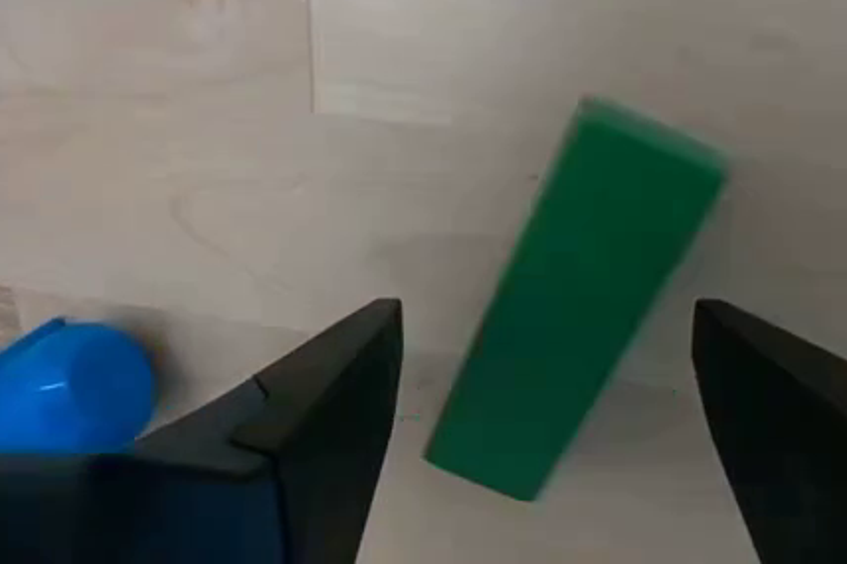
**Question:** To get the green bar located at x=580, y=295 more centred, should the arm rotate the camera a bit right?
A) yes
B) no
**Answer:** A

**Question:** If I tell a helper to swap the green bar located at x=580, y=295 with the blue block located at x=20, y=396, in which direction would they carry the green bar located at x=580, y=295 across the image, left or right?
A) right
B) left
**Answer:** B

